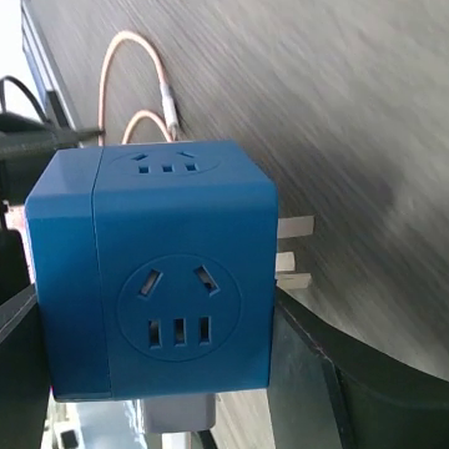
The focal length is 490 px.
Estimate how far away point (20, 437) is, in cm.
10.6
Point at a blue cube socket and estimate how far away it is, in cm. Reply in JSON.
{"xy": [152, 236], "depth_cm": 11.3}
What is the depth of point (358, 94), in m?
0.132
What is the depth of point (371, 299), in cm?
13.9
